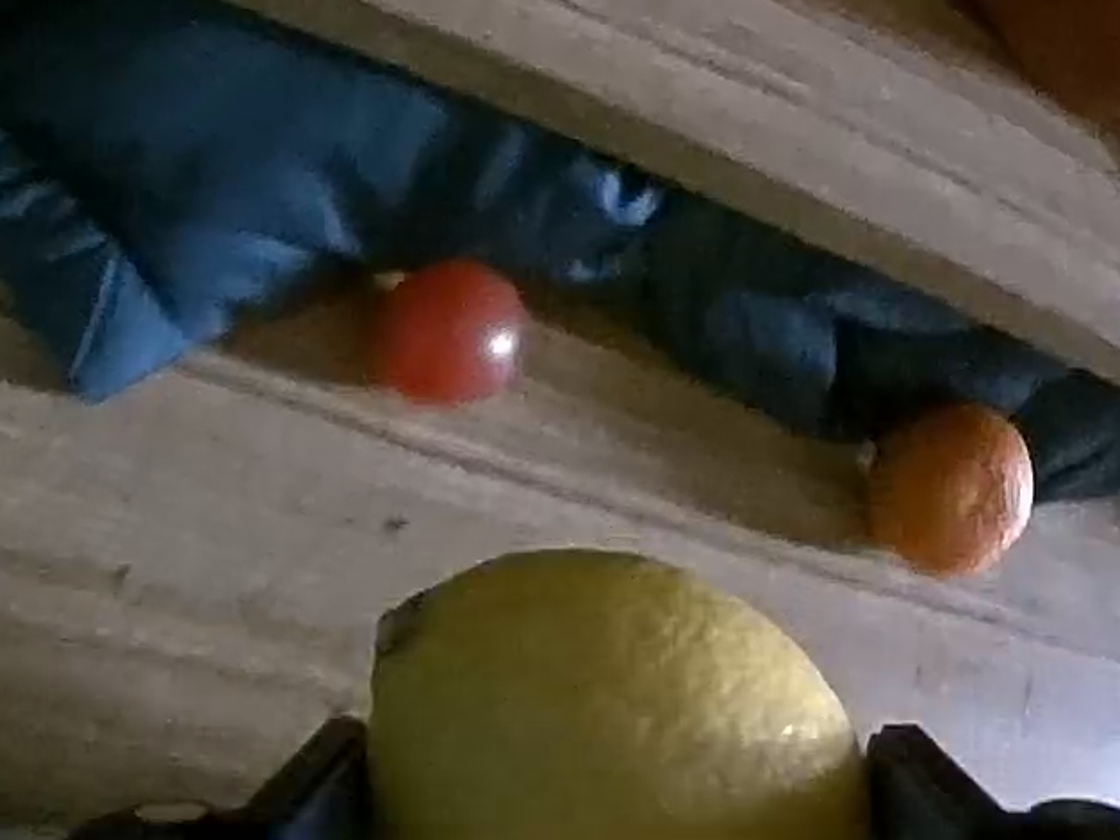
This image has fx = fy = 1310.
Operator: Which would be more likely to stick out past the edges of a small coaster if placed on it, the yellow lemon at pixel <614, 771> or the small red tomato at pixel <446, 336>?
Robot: the yellow lemon
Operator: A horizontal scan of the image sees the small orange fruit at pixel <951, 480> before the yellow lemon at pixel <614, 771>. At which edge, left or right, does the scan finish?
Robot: left
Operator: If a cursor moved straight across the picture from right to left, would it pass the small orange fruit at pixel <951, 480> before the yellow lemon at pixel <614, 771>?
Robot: yes
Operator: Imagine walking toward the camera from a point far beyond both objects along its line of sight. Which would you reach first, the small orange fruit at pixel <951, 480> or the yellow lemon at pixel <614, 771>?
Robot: the small orange fruit
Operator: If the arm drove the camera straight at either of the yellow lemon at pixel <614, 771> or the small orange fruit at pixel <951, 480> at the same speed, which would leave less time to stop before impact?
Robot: the yellow lemon
